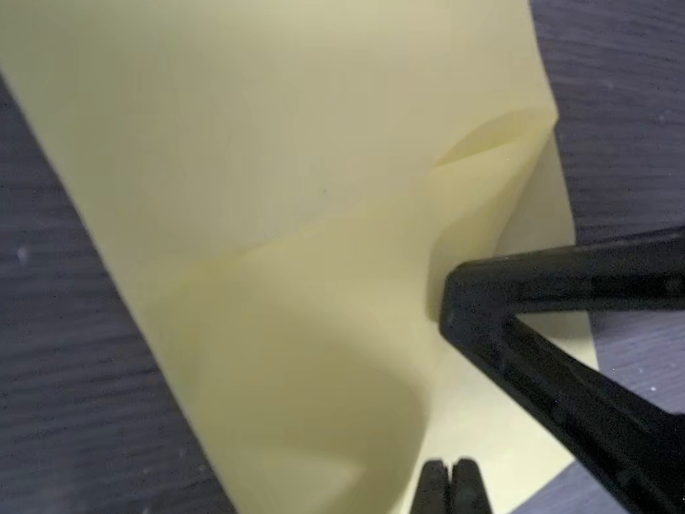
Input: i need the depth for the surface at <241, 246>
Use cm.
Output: about 9.0 cm
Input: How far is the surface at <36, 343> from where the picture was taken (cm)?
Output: about 8.6 cm
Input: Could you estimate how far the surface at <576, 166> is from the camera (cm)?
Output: about 10.8 cm
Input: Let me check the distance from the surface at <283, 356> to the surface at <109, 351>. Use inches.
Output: about 1.2 in
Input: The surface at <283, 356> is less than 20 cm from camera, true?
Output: yes
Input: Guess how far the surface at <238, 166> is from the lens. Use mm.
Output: about 87 mm
